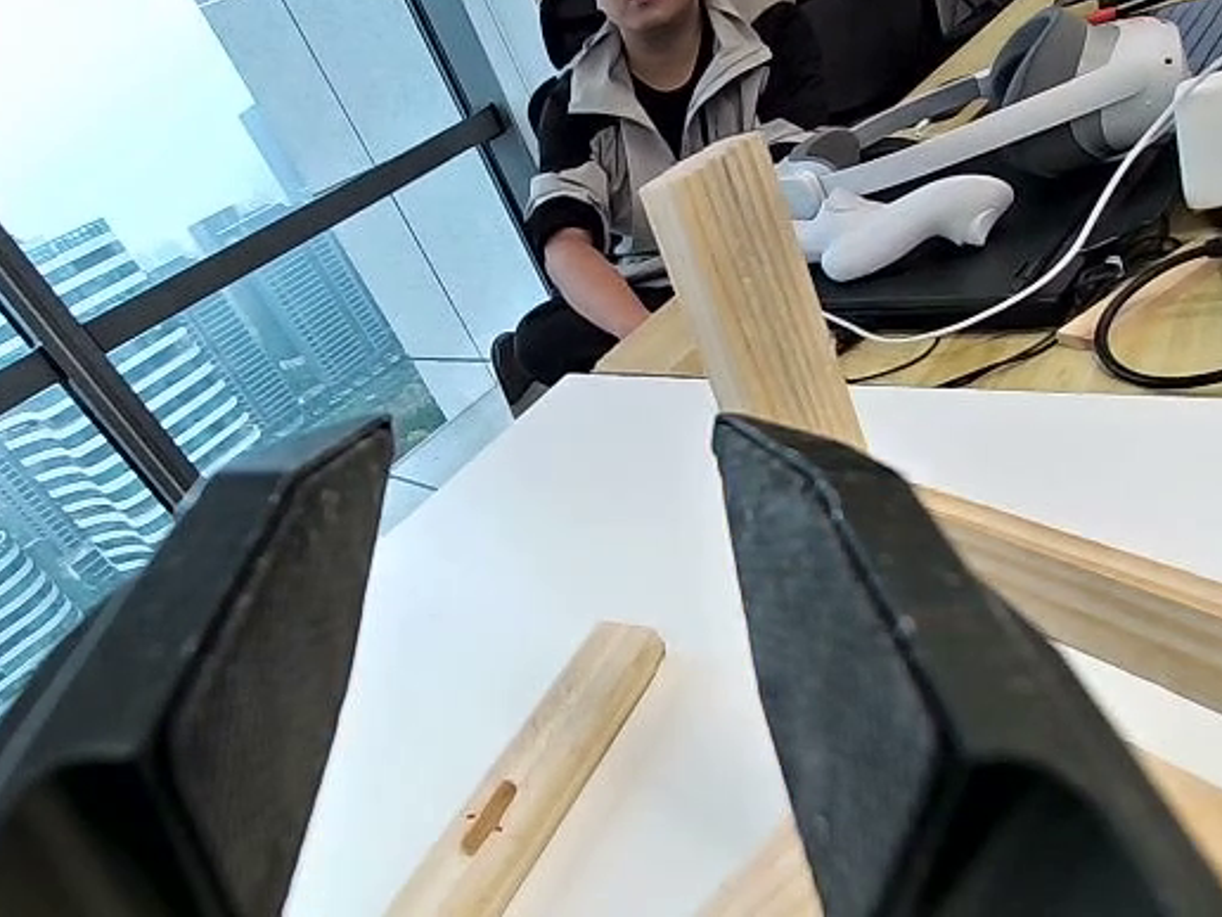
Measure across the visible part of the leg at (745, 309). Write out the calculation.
Actual size ≈ 3.8 cm
Edge pixels: (692, 328), (813, 287)
Apparent size = √((813 − 692)² + (328 − 287)²) = 128 px
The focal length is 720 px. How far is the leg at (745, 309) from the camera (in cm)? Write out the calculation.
Depth = focal length × actual size / apparent size = 720 × 3.8 / 128 = 21.4 cm
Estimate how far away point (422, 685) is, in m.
0.421
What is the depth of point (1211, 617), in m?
0.131
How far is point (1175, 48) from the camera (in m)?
0.497
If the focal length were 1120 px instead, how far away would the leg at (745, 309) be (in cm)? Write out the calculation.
Depth = focal length × actual size / apparent size = 1120 × 3.8 / 128 = 33.2 cm
